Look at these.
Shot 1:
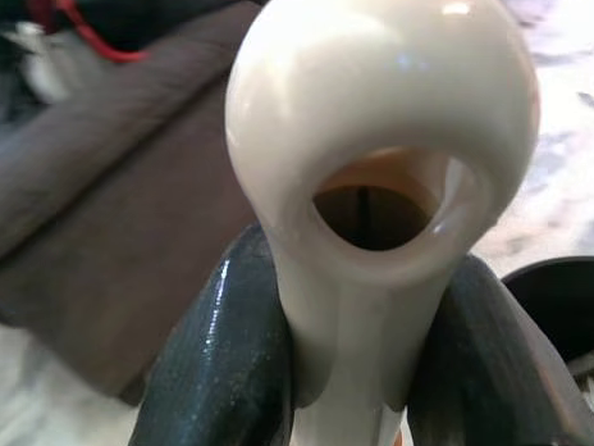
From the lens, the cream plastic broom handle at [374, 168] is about 0.061 metres away.
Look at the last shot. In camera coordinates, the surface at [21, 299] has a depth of 0.810 metres.
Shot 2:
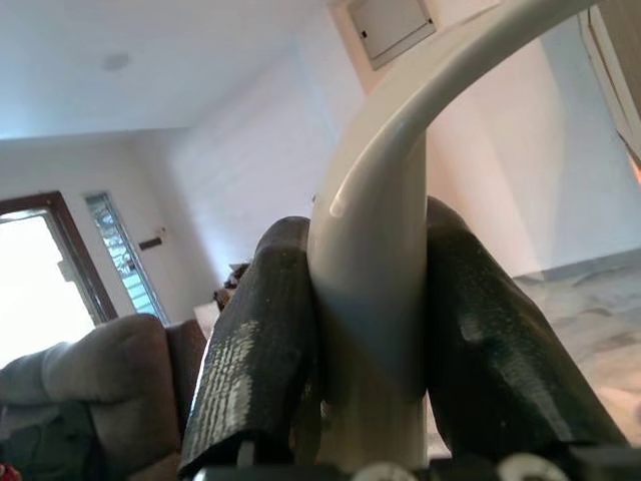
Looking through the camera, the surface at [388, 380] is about 0.070 metres away.
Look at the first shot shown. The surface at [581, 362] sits 0.682 metres from the camera.
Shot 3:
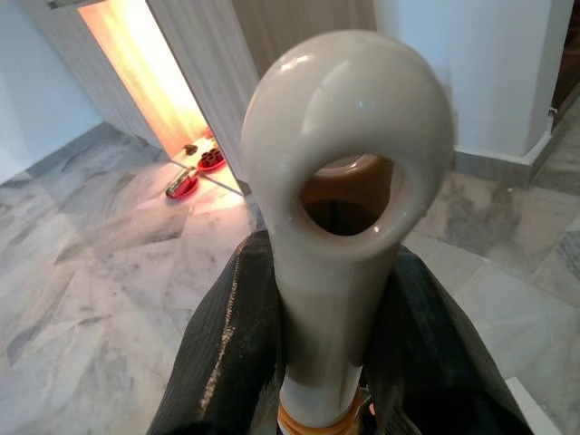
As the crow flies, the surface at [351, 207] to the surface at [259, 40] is 0.921 metres.
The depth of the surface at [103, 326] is 1.180 metres.
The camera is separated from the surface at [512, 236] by 0.970 metres.
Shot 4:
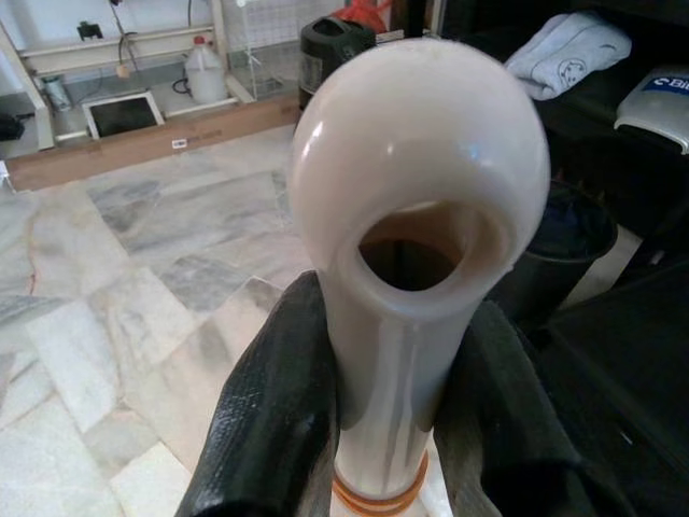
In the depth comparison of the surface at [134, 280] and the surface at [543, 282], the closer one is the surface at [543, 282].
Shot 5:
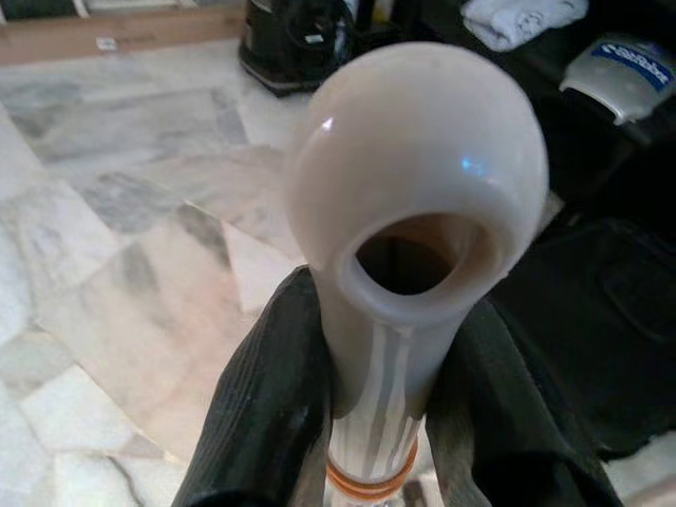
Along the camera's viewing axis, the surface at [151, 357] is 0.851 metres out.
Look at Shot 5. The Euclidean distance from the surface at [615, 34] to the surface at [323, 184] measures 1.128 metres.
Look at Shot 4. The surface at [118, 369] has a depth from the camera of 0.968 metres.
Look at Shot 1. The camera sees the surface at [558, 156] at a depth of 1.149 metres.
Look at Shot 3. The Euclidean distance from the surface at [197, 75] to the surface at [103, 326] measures 0.844 metres.
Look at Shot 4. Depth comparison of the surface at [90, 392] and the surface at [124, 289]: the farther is the surface at [124, 289].
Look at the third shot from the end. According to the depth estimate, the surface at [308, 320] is 0.068 metres from the camera.
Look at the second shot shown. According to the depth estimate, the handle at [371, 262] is 0.064 metres from the camera.
